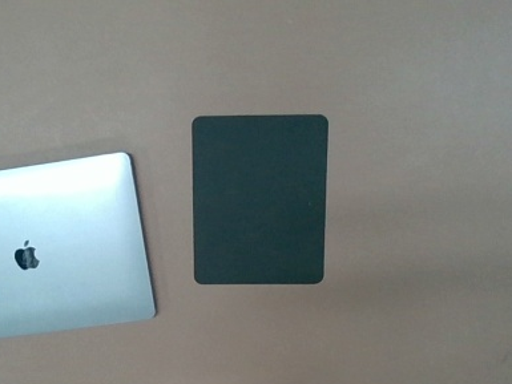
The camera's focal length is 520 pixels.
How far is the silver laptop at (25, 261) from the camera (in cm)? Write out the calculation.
Real size: about 21.3 cm
Edge pixels: (11, 169), (36, 333)
Size in pixels = sqrt((36 - 11)^2 + (333 - 169)^2) = 166 px
Distance from the camera = focal length * real size / size in pixels = 520 * 21.3 / 166 = 66.7 cm
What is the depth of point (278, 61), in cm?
61.0
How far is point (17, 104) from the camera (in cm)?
62.6
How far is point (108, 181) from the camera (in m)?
0.63
